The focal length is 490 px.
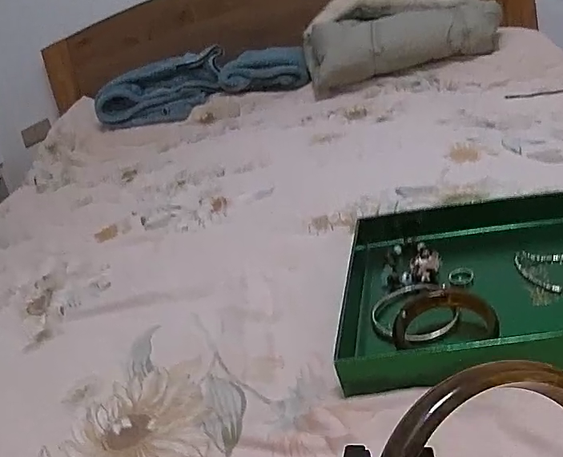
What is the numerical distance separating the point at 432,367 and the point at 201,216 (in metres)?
0.48

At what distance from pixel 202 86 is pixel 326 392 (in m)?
1.31

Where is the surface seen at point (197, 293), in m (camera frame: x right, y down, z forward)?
(-0.085, 0.062, 0.491)

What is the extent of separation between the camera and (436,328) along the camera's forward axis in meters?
0.34

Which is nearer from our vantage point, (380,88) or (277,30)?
(380,88)

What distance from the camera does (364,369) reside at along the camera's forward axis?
0.965 feet

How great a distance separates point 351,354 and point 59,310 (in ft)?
1.35

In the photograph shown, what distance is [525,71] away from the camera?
112.1 centimetres

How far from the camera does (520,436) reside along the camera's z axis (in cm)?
22.9

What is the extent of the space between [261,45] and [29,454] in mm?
1604

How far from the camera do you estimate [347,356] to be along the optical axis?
1.058 ft

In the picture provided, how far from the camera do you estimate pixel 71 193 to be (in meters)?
1.22

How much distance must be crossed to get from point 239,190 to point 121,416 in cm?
47.1

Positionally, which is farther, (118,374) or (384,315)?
(118,374)

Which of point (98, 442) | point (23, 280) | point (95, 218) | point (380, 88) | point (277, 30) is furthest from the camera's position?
point (277, 30)

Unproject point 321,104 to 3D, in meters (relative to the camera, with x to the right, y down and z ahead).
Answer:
(0.091, -0.318, 1.233)

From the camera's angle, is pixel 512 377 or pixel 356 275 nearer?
pixel 512 377

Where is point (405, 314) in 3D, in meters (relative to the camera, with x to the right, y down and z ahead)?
(0.090, 0.062, 0.347)

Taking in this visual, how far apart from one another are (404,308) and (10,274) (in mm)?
741

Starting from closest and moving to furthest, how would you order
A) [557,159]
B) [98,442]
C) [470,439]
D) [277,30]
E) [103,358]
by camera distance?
[470,439], [98,442], [103,358], [557,159], [277,30]

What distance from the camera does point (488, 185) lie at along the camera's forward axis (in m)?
0.55

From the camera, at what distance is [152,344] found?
429 millimetres

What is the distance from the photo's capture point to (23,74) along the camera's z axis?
6.152 ft
